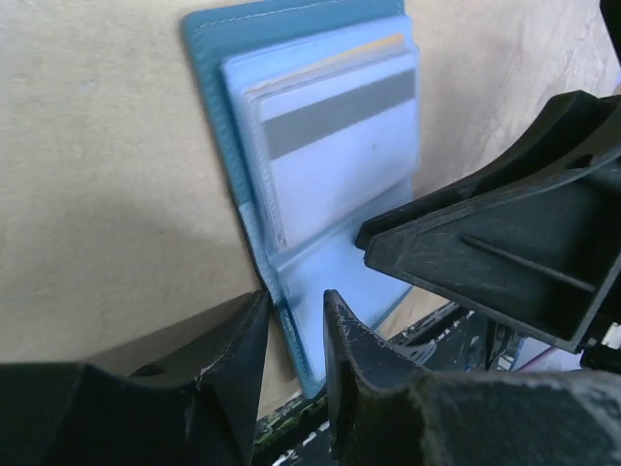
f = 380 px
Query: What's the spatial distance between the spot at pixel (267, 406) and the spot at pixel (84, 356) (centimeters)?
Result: Around 8.9 cm, point to point.
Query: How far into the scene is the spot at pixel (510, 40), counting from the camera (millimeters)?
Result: I'd say 253 mm.
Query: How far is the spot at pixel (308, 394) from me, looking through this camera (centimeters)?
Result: Somewhere near 18.2 cm.
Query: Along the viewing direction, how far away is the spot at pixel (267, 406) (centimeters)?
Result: I'd say 17.3 cm.
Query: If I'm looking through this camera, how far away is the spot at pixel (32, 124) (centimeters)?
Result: It's 8.7 cm away.
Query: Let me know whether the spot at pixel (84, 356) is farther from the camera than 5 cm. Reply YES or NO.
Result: YES
